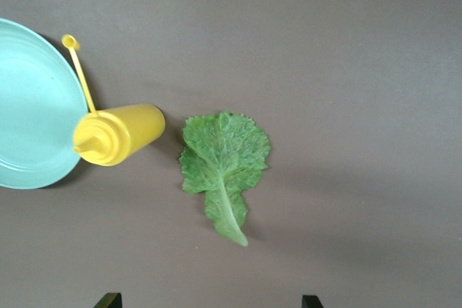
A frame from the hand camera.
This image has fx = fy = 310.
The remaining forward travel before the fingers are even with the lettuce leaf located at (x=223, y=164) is 0.232 meters.
